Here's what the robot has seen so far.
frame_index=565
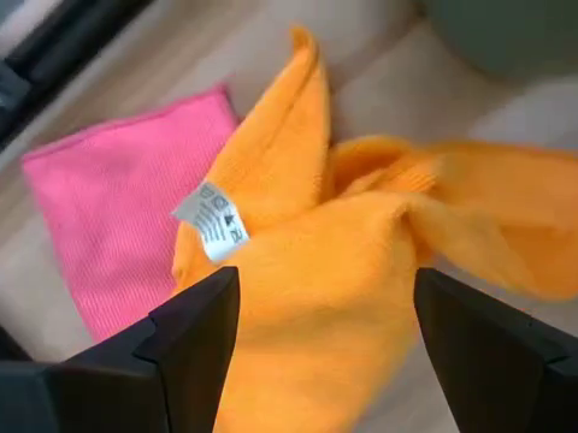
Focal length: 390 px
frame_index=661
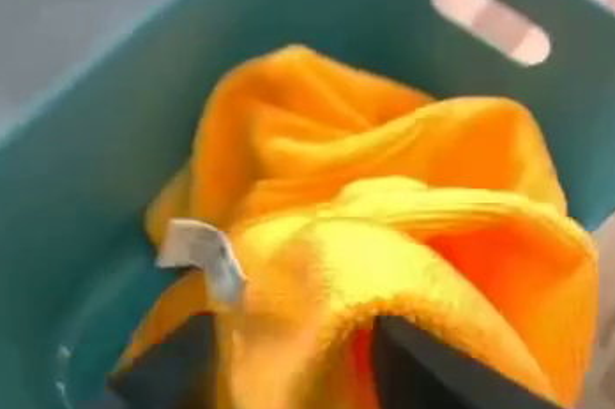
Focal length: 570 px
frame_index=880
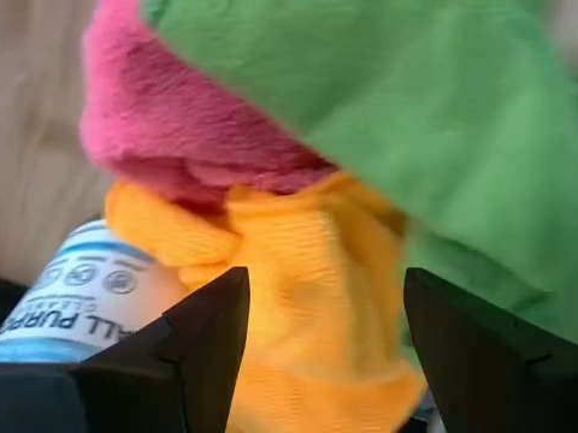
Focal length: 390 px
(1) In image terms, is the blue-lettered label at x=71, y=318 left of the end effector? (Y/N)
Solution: Y.
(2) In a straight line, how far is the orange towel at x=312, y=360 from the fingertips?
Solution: Close to 1.6 inches.
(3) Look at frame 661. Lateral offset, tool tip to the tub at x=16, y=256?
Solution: My estimate is 3.9 inches to the left.
